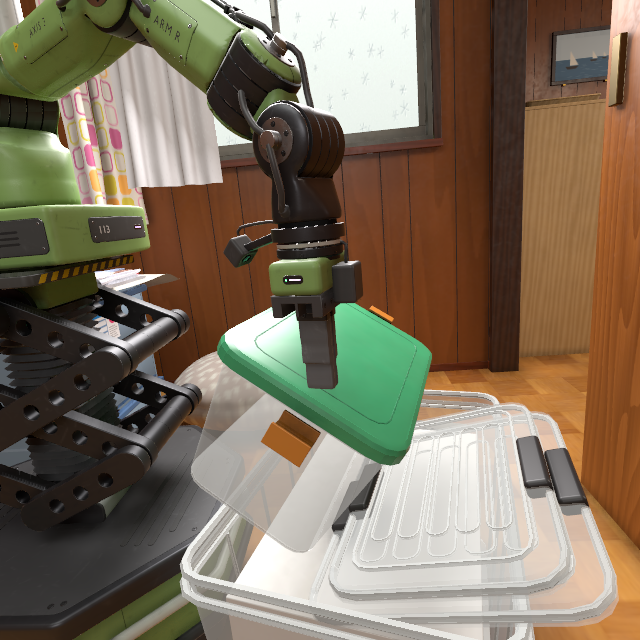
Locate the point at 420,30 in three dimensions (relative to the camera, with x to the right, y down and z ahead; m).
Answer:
(0.377, -1.085, 1.595)

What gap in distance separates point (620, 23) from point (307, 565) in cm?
107.5

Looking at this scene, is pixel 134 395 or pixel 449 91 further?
pixel 449 91

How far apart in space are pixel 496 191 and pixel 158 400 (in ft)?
4.66

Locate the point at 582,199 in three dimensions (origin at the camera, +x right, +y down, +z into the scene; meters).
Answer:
(1.085, -0.498, 1.759)

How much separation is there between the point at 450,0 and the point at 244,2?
753 millimetres

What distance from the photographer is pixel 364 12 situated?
159.7 cm

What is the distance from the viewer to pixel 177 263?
5.952 ft

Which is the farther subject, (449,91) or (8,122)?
(449,91)

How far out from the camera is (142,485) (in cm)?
80.1

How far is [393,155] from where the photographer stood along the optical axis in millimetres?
1658

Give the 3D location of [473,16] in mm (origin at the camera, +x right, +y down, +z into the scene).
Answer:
(552, -1090, 1529)

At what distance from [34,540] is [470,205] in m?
1.67

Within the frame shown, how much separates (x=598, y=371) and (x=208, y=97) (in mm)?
967

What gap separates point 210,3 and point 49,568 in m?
0.75

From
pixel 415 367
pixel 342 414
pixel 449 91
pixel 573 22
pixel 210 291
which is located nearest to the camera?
pixel 342 414

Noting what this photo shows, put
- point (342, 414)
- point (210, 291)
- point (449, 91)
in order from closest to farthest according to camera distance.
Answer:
point (342, 414), point (449, 91), point (210, 291)

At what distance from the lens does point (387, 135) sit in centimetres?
169.0

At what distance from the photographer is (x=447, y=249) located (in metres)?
1.73

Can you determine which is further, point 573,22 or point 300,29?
point 573,22

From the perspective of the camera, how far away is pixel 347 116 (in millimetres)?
1688

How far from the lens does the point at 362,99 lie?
5.479ft

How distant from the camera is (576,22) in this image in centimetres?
303.0
